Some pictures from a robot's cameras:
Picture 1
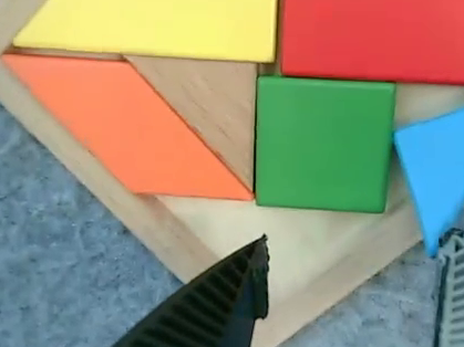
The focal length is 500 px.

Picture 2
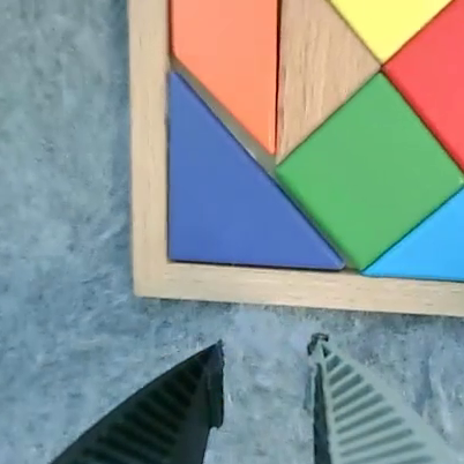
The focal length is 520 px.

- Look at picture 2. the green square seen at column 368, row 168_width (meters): 0.035
